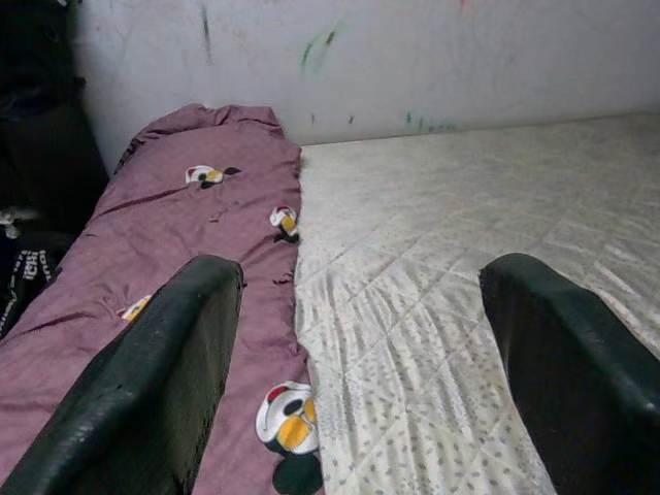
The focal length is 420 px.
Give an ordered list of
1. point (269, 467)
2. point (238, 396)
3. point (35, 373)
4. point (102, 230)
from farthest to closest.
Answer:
point (102, 230), point (35, 373), point (238, 396), point (269, 467)

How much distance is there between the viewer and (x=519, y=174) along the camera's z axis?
1.026 meters

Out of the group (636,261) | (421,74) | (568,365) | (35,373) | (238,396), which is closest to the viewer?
(568,365)

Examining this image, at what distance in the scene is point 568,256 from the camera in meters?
0.738

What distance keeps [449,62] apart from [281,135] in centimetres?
54.1

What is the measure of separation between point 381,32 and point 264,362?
39.70 inches

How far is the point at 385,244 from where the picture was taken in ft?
2.639

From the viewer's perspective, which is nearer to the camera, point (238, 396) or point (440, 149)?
point (238, 396)

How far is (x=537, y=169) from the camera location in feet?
3.440

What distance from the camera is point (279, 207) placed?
87.8 centimetres

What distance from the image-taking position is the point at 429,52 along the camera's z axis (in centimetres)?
121.6

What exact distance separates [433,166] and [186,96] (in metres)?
0.735

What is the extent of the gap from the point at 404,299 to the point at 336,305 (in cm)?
10.9

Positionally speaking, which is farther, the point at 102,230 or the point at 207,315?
the point at 102,230

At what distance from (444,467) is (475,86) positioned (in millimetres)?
1142

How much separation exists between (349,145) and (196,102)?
18.34 inches

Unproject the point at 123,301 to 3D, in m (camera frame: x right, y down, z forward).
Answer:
(-0.338, 0.095, 0.681)

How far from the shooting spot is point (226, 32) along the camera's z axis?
3.760ft

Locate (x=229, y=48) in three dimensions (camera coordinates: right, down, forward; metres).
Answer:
(-0.284, -0.541, 1.165)

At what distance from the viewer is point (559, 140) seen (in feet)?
3.944

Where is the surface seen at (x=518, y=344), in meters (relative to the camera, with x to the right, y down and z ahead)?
(0.039, 0.021, 0.087)

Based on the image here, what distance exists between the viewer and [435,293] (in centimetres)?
67.6

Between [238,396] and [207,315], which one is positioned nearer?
[207,315]
